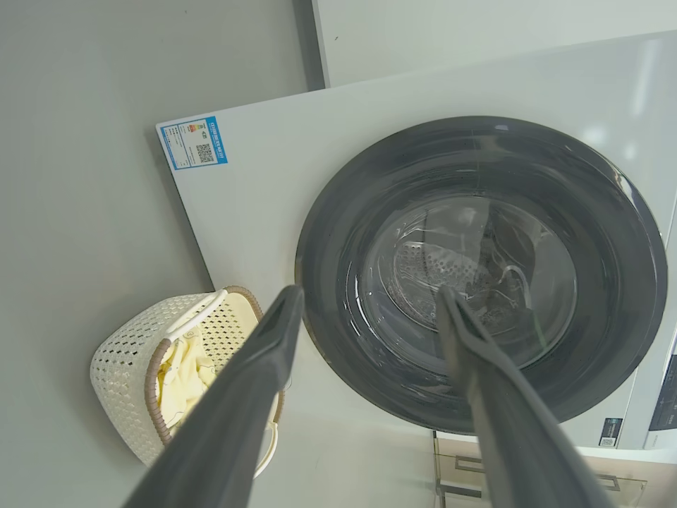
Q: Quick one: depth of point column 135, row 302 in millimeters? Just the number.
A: 572
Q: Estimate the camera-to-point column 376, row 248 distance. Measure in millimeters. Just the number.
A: 544
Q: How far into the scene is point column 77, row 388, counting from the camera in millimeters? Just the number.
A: 481
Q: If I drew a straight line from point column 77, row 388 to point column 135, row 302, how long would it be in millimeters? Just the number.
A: 138
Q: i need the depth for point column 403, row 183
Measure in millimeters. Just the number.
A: 433
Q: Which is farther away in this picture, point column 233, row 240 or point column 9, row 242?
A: point column 233, row 240
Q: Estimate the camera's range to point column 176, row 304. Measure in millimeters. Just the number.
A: 504
